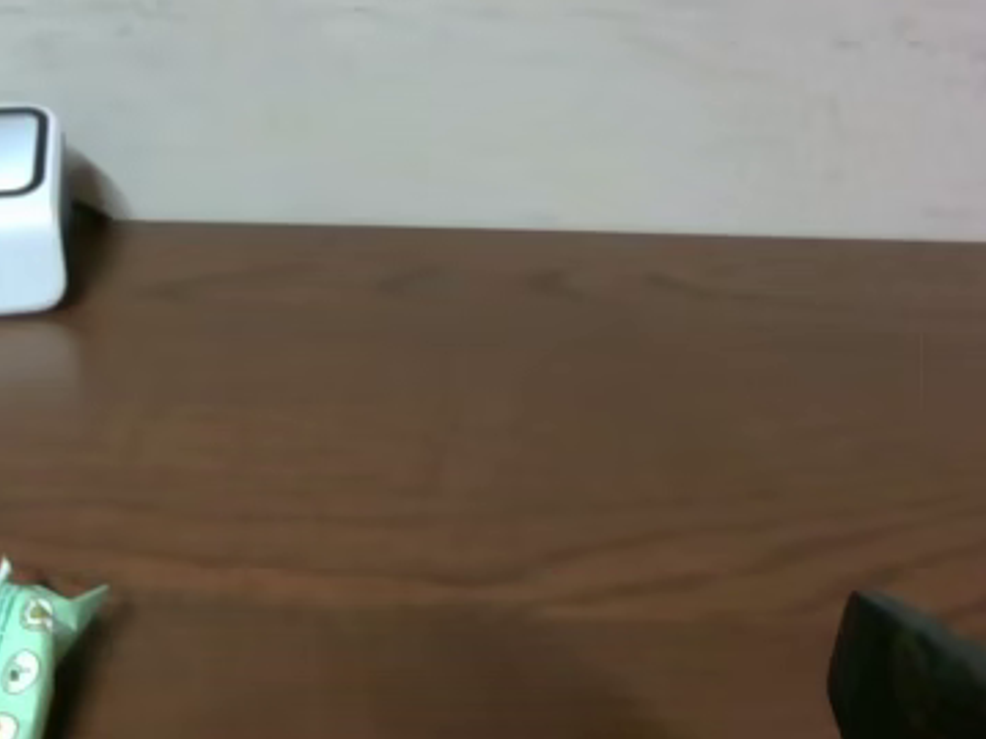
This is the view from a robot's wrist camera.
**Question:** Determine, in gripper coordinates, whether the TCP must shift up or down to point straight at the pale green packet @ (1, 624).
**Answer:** down

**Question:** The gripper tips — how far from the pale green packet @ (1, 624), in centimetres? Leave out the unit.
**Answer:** 20.6

